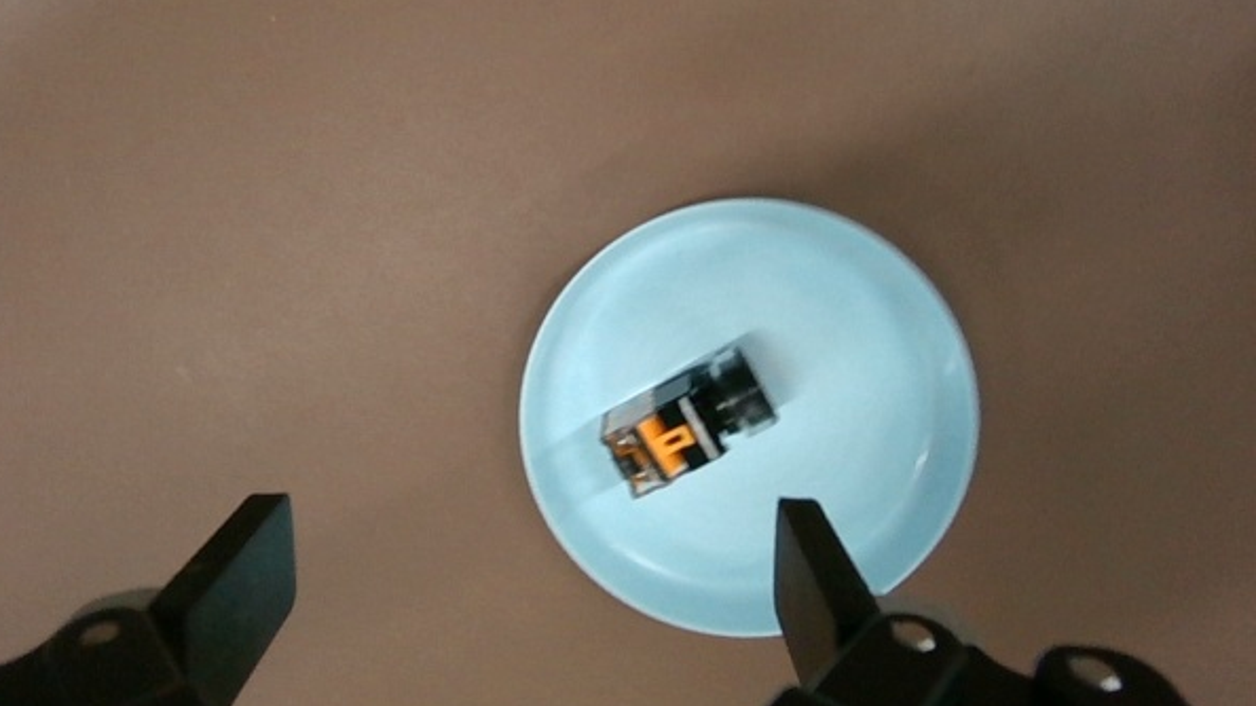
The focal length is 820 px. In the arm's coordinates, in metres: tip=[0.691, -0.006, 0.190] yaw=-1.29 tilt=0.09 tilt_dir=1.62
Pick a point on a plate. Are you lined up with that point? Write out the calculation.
Plate: pixel (844, 330)
Going straight down, the gripper lands at: (601, 350)
Offset right in the picture ≈ 0.101 m
Offset up in the picture ≈ 0.007 m
Picture right, in the arm's axes = (cos(yaw), sin(yaw)) = (cos(-1.29), sin(-1.29)) = (0.277, -0.961)
Picture up, in the arm's axes = (-sin(yaw), cos(yaw)) = (0.961, 0.277)
Move = offset right × picture right + offset up × picture up = 0.101 × (0.277, -0.961) + 0.007 × (0.961, 0.277) = (0.035, -0.095) m
New position = tip + move = (0.691, -0.006) + (0.035, -0.095) = (0.726, -0.101) m
Length of the move = √(0.035² + (-0.095)²) = 0.101 m
Lined up (within 0.02 m)? 0.101 ≥ 0.02, so no
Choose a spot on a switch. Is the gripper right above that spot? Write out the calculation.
Switch: pixel (686, 425)
Going straight down, the gripper lands at: (601, 350)
Offset right in the picture ≈ 0.035 m
Offset up in the picture ≈ -0.025 m
Picture right, in the arm's axes = (cos(yaw), sin(yaw)) = (cos(-1.29), sin(-1.29)) = (0.277, -0.961)
Picture up, in the arm's axes = (-sin(yaw), cos(yaw)) = (0.961, 0.277)
Move = offset right × picture right + offset up × picture up = 0.035 × (0.277, -0.961) + (-0.025) × (0.961, 0.277) = (-0.014, -0.041) m
New position = tip + move = (0.691, -0.006) + (-0.014, -0.041) = (0.677, -0.047) m
Length of the move = √((-0.014)² + (-0.041)²) = 0.043 m
Lined up (within 0.02 m)? 0.043 ≥ 0.02, so no
